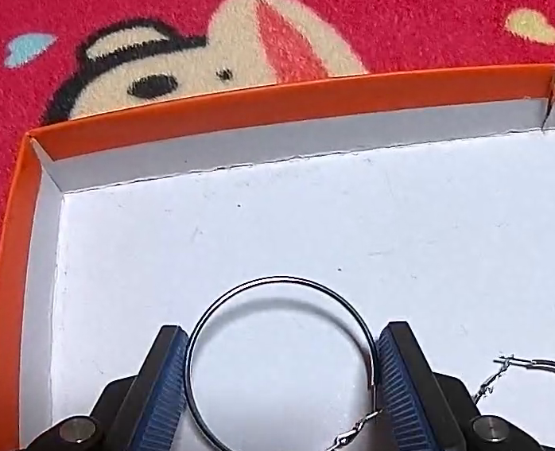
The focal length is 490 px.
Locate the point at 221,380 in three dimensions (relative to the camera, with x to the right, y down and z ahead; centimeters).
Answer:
(-1.5, 4.2, 12.7)

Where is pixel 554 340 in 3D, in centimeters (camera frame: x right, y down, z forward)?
(8.3, 3.5, 12.7)

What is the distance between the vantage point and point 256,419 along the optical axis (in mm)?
121

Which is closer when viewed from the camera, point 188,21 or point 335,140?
point 335,140

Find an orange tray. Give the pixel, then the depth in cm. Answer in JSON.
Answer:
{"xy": [10, 260], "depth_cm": 12.0}

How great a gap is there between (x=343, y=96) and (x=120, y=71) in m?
0.111

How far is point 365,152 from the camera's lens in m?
0.165

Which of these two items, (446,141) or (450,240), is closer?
(450,240)

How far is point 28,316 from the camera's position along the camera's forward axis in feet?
0.401

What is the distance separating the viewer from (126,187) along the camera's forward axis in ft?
0.526

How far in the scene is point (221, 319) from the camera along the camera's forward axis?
0.136 metres

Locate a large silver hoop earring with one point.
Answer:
[282,292]

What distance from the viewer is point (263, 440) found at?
119mm

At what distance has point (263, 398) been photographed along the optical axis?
0.408 ft

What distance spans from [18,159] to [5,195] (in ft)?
0.163

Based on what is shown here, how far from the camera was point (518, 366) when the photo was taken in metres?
0.124

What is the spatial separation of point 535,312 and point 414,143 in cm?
7.2

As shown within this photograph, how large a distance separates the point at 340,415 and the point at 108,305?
0.074 meters
